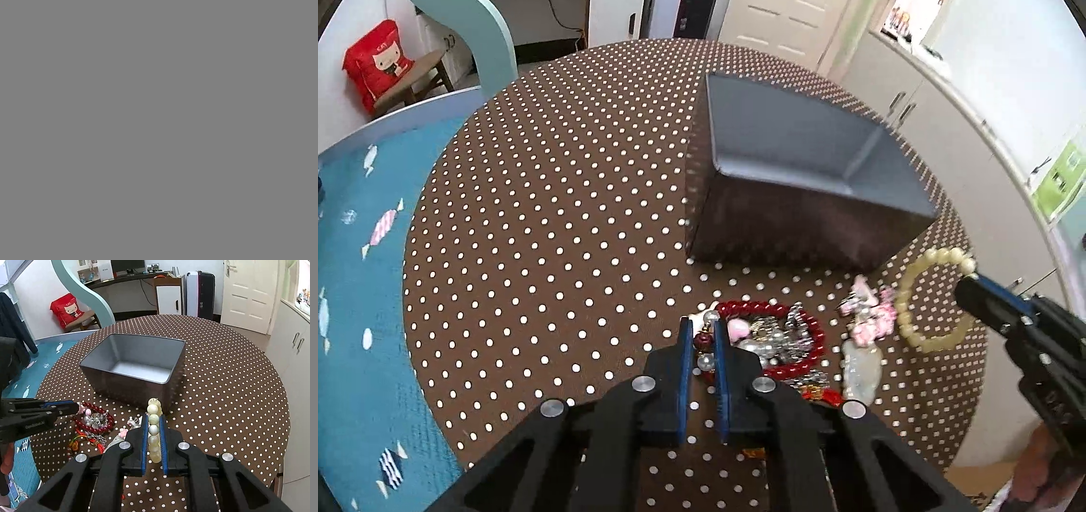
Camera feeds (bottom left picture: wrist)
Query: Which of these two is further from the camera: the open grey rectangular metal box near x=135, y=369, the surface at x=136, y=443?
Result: the open grey rectangular metal box near x=135, y=369
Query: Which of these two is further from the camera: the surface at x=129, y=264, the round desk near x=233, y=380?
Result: the surface at x=129, y=264
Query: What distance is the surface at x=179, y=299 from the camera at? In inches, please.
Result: 52.1 inches
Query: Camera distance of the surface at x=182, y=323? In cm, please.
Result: 39.1 centimetres
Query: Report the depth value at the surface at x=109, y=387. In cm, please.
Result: 20.1 centimetres
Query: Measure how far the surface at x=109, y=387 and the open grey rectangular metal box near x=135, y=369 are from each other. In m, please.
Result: 0.083 metres
